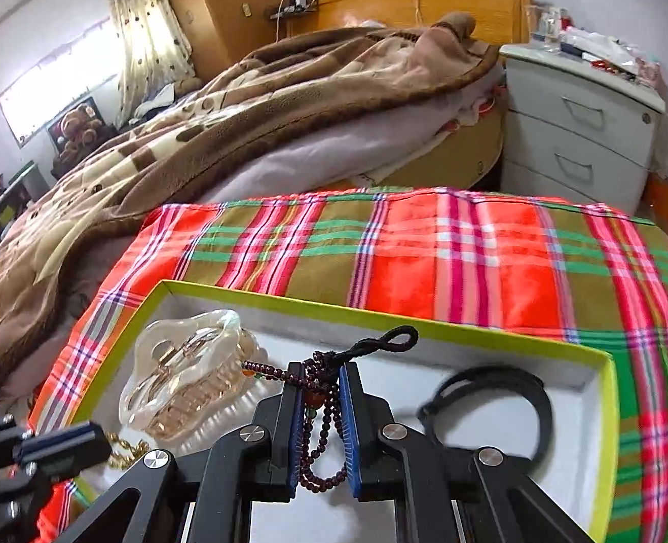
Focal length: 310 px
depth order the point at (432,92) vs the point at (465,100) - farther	point at (465,100)
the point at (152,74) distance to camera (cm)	172.4
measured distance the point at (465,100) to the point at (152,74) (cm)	230.4
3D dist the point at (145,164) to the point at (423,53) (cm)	71.8
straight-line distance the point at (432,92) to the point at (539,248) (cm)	42.0
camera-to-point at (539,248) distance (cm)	18.2
